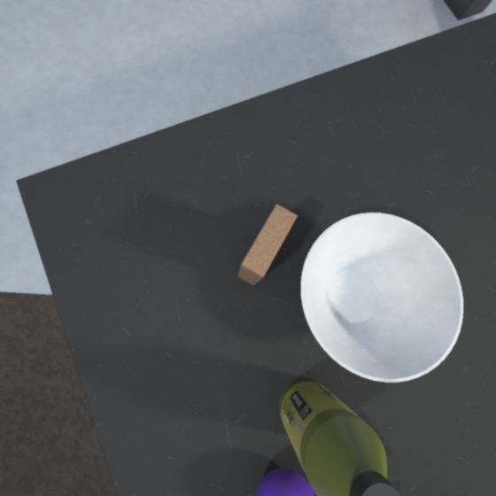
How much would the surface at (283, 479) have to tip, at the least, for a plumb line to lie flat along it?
Approx. 14°.
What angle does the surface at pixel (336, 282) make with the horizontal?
Approx. 0°.
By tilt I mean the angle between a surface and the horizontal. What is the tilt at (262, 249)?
Approx. 0°.
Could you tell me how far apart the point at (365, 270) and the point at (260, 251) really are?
Approx. 18.4cm.
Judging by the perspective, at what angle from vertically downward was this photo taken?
Approx. 13°.
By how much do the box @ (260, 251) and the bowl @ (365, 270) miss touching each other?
Approx. 3.2cm.
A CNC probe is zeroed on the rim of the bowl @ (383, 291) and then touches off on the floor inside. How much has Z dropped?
Approx. 7.3cm.
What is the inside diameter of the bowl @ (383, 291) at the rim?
Approx. 17.3cm.
